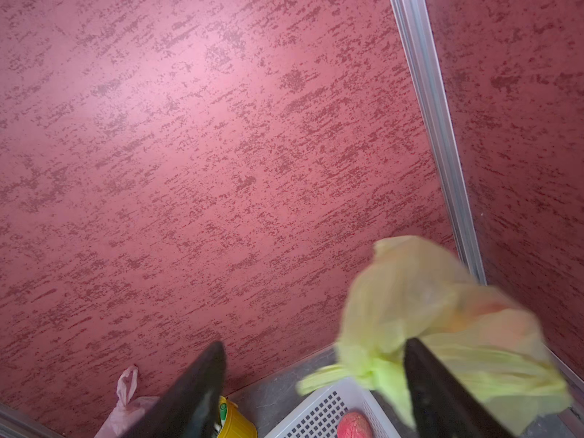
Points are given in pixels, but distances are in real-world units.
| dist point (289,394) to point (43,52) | 29.8in |
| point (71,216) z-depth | 19.0in |
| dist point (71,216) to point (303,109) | 18.1in |
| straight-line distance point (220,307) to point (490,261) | 24.2in |
